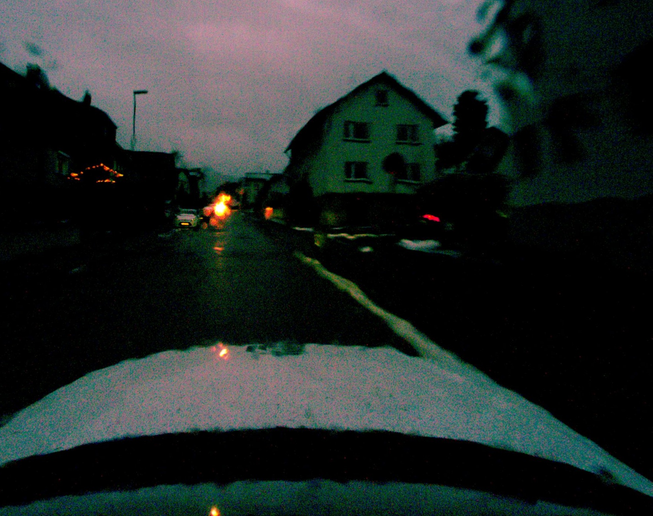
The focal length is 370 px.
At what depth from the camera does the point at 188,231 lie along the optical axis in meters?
25.2

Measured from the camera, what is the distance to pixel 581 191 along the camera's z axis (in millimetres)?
8174

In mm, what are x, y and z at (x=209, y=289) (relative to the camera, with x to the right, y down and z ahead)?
(-2313, 619, 7137)

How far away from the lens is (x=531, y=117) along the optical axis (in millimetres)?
10366

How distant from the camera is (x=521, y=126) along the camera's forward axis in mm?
11110

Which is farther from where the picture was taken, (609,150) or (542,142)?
(542,142)

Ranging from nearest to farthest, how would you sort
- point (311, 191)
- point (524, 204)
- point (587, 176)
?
point (587, 176) < point (524, 204) < point (311, 191)

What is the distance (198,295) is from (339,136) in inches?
866

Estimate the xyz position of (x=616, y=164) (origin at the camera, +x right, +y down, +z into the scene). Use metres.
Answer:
(4.90, -1.63, 7.00)

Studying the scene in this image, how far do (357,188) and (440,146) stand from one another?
7202 millimetres

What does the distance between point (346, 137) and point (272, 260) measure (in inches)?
708

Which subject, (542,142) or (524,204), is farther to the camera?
(524,204)

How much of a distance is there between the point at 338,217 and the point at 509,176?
1513cm

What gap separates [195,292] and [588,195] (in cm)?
782

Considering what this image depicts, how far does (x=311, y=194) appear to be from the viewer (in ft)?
88.6

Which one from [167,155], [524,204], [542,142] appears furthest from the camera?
[167,155]

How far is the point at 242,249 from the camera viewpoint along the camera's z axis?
13.6 m

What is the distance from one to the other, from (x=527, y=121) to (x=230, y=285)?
9.14m

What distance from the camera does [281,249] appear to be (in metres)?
14.3

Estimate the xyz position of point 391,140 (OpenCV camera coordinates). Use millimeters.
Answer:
(4780, -8683, 27749)

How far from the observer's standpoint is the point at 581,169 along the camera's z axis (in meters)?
8.10

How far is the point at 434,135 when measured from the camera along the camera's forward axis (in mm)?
28680

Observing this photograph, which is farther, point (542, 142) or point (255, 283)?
point (542, 142)
